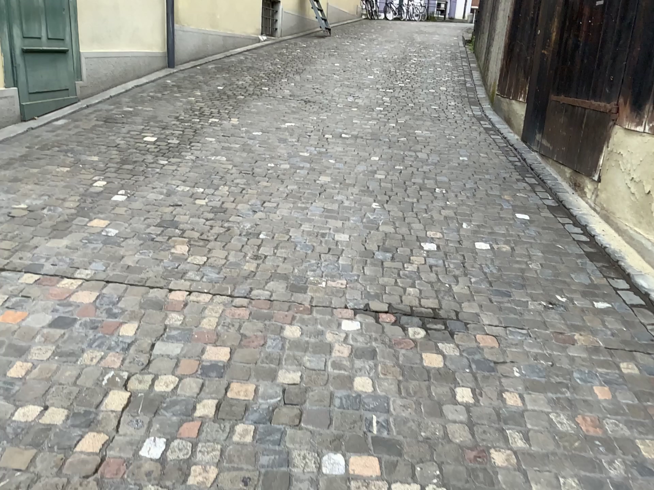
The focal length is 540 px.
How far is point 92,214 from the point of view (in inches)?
133

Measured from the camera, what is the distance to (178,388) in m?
2.05

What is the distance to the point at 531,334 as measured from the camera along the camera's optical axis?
2.57m

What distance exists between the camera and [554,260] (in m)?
3.33

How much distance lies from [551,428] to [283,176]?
2.85m

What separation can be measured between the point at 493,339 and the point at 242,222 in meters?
1.70

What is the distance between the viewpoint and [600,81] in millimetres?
4066

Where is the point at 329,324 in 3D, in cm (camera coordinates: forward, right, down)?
(250, 4, 36)

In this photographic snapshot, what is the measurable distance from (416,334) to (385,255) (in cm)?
80

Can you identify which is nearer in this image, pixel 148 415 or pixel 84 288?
pixel 148 415

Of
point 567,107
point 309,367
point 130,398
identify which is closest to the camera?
point 130,398

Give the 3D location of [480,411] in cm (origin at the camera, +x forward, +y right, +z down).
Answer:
(207, 60, 63)

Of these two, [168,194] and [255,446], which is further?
[168,194]

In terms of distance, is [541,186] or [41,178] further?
[541,186]

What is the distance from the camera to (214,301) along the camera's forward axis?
102 inches

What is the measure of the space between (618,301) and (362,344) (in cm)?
152

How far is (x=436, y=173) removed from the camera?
4.64 m

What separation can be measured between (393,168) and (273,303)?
2403mm

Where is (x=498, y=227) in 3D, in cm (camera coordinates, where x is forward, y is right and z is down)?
(375, 122, -13)

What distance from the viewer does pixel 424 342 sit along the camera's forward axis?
245cm

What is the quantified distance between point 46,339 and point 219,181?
6.71 feet

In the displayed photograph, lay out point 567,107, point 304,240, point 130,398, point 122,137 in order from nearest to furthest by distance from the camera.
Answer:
point 130,398
point 304,240
point 567,107
point 122,137

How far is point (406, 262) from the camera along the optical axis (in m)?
3.15
